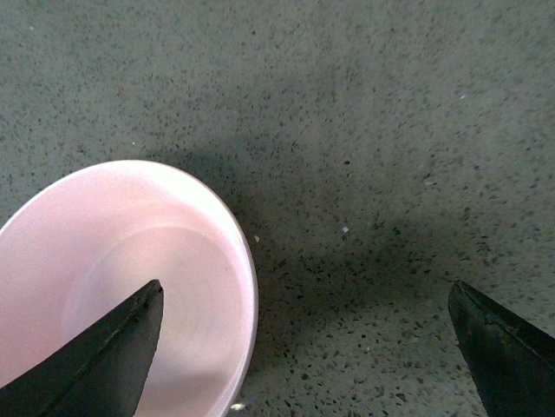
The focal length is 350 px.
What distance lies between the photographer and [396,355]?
0.138 m

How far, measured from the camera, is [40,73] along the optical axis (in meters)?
0.221

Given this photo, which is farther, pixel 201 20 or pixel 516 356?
pixel 201 20

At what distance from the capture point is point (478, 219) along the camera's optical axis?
15.0cm

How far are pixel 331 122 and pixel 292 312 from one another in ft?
0.313

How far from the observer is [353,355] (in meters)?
0.141

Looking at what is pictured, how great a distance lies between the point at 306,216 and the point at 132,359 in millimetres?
99

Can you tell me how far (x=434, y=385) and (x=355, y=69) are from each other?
153 mm

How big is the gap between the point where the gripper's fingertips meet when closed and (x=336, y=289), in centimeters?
5.4

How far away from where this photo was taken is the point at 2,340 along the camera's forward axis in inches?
5.43

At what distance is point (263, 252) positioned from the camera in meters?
0.160

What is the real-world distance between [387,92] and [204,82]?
0.101 metres

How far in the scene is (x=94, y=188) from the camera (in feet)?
0.471

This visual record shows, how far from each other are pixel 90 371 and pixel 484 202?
15.8 cm

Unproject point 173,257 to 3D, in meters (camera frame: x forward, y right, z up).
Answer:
(0.164, -0.050, -0.021)

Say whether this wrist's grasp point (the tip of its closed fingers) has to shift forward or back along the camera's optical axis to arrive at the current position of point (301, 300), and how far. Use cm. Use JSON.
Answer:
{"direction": "forward", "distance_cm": 5.1}

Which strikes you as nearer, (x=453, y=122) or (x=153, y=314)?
(x=153, y=314)

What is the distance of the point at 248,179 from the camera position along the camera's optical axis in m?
0.173

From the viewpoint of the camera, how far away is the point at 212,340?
5.89 inches

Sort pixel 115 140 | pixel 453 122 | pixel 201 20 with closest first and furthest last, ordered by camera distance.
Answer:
pixel 453 122, pixel 115 140, pixel 201 20

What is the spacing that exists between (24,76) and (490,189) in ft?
0.919

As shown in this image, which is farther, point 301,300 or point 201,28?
point 201,28

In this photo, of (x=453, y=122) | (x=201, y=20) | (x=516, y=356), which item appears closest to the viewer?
(x=516, y=356)

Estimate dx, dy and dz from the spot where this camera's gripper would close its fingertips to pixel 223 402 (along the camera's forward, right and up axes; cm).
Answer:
(0.5, -2.5, -3.6)

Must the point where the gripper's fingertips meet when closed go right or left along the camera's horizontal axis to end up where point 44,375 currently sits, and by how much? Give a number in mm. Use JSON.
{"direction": "left", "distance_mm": 51}

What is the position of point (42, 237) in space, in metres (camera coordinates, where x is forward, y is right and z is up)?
(0.146, -0.100, -0.011)

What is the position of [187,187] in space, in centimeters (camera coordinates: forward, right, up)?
(13.3, -3.5, 1.0)
